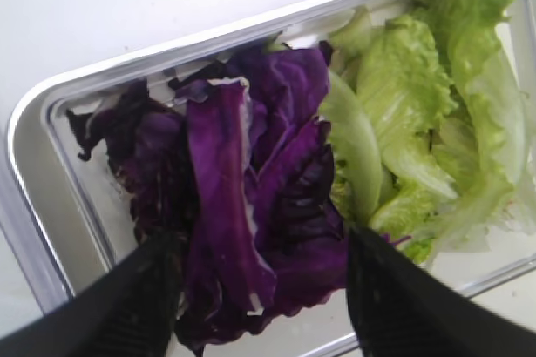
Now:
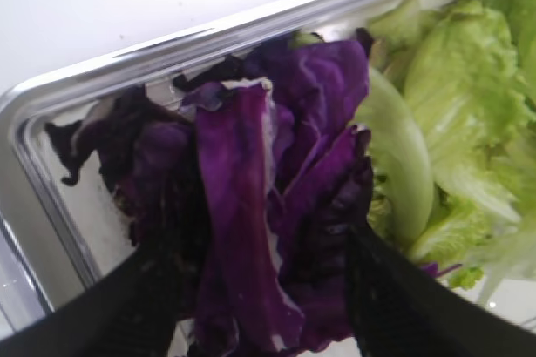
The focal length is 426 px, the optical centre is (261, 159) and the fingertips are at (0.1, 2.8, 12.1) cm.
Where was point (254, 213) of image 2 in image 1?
[233, 184]
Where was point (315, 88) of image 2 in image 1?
[284, 85]
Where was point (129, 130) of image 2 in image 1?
[132, 118]
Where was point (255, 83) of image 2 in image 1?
[235, 81]
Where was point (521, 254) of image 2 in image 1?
[460, 228]
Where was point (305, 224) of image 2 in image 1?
[277, 199]
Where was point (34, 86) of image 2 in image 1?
[58, 81]
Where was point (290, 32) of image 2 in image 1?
[264, 42]
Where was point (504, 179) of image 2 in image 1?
[443, 164]
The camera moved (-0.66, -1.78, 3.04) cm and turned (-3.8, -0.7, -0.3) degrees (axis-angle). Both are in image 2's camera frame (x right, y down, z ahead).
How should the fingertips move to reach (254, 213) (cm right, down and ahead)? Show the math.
In image 1: (233, 184)
Lens distortion: small
With the camera's turn undone = (233, 184) rotated by (3.8, 0.7, 0.3) degrees = (238, 156)
Disparity in y = 156 - 213 = -57 px
Pixels from centre = 156 - 159 = -3 px
Depth = (focal length * move down - pixels from centre * move ahead) / disparity = (426 * (-1.78) - (-3) * 3.04) / (-57) = (-758.28 - (-9.12)) / (-57) = -749.16 / (-57) = 13.1 cm
Right of the camera = (x - centre x) * depth / focal length = (254 - 261) * 13.1 / 426 = -0.2 cm
Down from the camera = (y - centre y) * depth / focal length = (213 - 159) * 13.1 / 426 = 1.7 cm
Offset = (right, down, depth) - fingertips = (-0.2, 1.7, 13.1) - (0.1, 2.8, 12.1) = (-0.3, -1.1, 1.0) cm
Between the fingers? maybe
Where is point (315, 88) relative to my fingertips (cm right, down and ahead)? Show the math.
In image 1: (284, 85)
Lens distortion: small
With the camera's turn undone = (284, 85) rotated by (3.8, 0.7, 0.3) degrees = (290, 56)
Disparity in y = 56 - 88 = -32 px
Pixels from centre = 56 - 159 = -103 px
Depth = (focal length * move down - pixels from centre * move ahead) / disparity = (426 * (-1.78) - (-103) * 3.04) / (-32) = (-758.28 - (-313.12)) / (-32) = -445.16 / (-32) = 13.9 cm
Right of the camera = (x - centre x) * depth / focal length = (315 - 261) * 13.9 / 426 = 1.8 cm
Down from the camera = (y - centre y) * depth / focal length = (88 - 159) * 13.9 / 426 = -2.3 cm
Offset = (right, down, depth) - fingertips = (1.8, -2.3, 13.9) - (0.1, 2.8, 12.1) = (1.7, -5.1, 1.8) cm
Between the fingers? no
